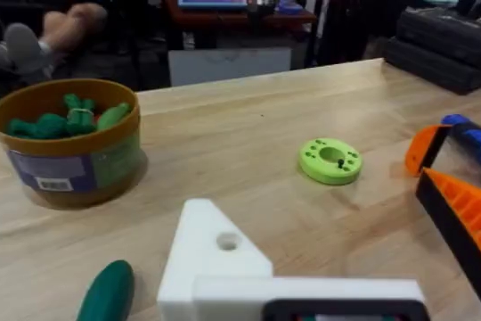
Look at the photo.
- width of the lime-green disc at (330, 160) in centimeters? No need to be exact. Use a full sentence.
- The span of the lime-green disc at (330, 160) from edge to edge is 9 cm.
- From the camera's point of view, is the lime-green disc at (330, 160) or the bucket at (78, 169) farther away? Use a full sentence.
- Out of the bucket at (78, 169) and the lime-green disc at (330, 160), the one further from the camera is the lime-green disc.
